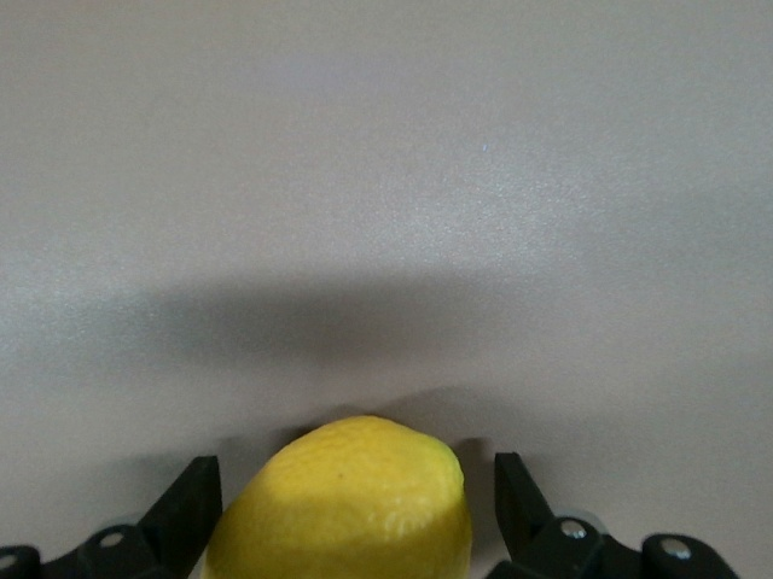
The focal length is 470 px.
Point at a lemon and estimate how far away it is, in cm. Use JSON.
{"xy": [360, 499], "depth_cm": 12.0}
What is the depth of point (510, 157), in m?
0.159
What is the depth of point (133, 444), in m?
0.168
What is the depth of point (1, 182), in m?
0.165
